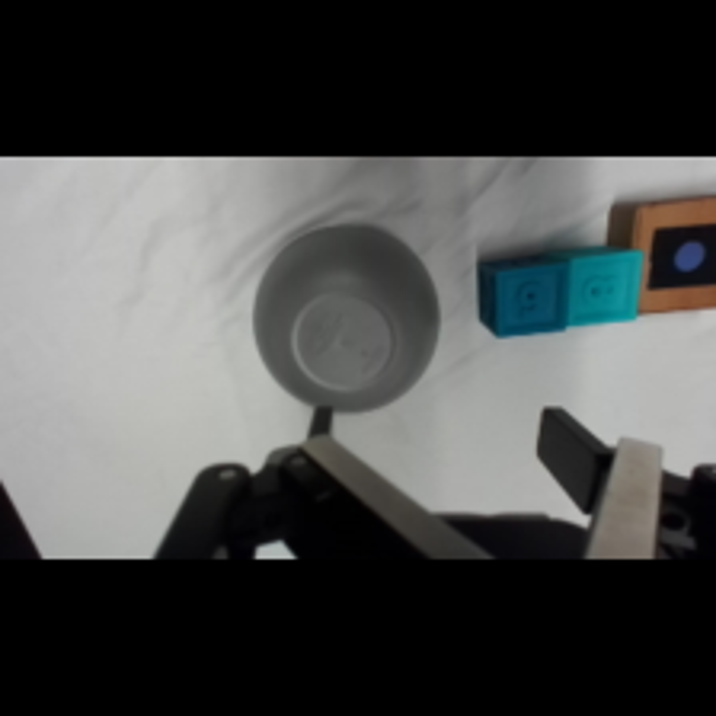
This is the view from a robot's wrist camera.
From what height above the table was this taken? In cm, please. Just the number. 36.3
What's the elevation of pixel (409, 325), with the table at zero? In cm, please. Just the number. 5.0
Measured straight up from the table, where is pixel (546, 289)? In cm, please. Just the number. 4.9
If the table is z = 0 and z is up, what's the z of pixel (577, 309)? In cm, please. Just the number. 4.9
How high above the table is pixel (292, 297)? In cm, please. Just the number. 5.8
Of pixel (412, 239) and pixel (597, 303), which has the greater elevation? pixel (597, 303)
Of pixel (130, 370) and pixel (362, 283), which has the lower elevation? pixel (130, 370)
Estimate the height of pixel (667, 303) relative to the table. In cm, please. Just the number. 3.5
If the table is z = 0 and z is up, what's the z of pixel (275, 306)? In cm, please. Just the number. 5.3
